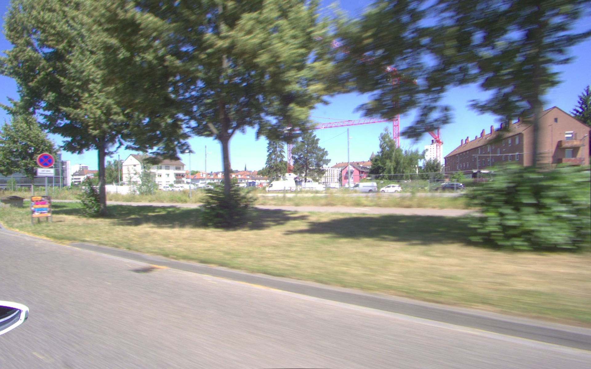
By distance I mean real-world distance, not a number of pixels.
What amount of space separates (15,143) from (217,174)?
19.8 metres

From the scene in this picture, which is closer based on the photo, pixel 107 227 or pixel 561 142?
pixel 107 227

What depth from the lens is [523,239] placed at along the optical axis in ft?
21.9

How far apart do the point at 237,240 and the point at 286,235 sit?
1.60m

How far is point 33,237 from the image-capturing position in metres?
10.1

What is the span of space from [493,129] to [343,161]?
37.5 metres

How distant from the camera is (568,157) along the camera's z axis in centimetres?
4963

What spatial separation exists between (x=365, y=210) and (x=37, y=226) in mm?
14814

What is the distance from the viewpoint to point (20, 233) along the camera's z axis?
1086 cm

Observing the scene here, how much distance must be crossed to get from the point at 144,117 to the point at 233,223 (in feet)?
19.7

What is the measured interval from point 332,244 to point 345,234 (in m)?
1.71

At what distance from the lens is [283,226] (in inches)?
456

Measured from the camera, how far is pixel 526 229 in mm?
6770

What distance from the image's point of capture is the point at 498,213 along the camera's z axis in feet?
22.0

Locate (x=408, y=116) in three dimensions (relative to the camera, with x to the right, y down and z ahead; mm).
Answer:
(3150, -1970, 8437)

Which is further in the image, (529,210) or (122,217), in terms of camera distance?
(122,217)

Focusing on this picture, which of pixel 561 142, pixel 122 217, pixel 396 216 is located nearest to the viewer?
pixel 396 216

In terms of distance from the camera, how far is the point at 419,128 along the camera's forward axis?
27.2ft

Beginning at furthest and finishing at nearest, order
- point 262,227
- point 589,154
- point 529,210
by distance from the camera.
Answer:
1. point 589,154
2. point 262,227
3. point 529,210

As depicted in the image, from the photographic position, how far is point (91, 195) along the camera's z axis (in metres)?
17.8

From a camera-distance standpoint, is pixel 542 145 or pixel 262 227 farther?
pixel 542 145

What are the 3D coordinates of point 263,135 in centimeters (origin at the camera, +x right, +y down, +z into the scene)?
(-163, -267, 1545)

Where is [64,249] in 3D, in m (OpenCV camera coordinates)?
(-6.23, 1.54, 8.13)
